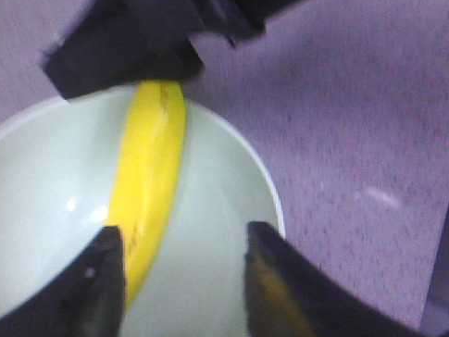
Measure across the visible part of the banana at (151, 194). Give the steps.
Actual span ≈ 4.2 cm
Endpoints: (113, 186), (173, 199)
Span in the image = √((173 − 113)² + (199 − 186)²) = 61 px
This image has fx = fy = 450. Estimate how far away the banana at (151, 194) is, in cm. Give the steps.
Depth = focal length × actual span / span in the image = 450 × 4.2 / 61 = 31.0 cm
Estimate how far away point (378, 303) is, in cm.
33.3
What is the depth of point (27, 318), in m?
0.070
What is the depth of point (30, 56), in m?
0.461
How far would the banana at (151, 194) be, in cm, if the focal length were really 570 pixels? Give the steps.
Depth = focal length × actual span / span in the image = 570 × 4.2 / 61 = 39.2 cm
